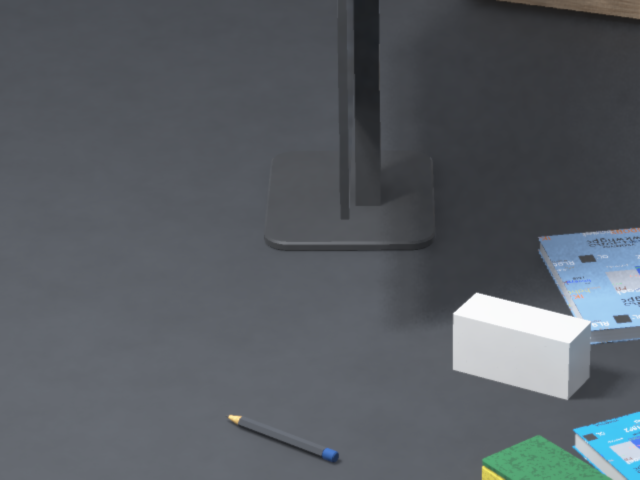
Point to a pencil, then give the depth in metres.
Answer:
(285,438), 2.155 metres

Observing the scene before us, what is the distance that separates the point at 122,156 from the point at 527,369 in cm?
64.5

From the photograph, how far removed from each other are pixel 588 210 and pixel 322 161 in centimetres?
29.0

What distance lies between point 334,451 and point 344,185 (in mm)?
258

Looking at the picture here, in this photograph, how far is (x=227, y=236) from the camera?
252.2 cm

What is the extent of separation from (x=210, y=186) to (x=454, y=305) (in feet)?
1.19

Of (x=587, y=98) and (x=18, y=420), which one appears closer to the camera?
(x=18, y=420)

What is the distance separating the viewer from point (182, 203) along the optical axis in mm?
2592

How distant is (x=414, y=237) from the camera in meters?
2.49

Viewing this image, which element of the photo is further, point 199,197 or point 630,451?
point 199,197

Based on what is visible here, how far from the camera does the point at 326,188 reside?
8.515ft

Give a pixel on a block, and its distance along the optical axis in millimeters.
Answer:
(521,346), 2223 millimeters

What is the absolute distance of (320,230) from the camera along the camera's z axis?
8.229ft

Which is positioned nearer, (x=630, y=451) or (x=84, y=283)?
(x=630, y=451)

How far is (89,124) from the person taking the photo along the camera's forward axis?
2.78 metres

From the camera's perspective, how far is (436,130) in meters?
2.75

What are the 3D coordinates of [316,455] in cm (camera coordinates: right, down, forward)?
(-0.3, 18.2, 214.0)

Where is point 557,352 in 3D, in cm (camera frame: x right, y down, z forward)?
(20.7, 9.8, 220.6)

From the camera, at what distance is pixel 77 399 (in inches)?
88.02
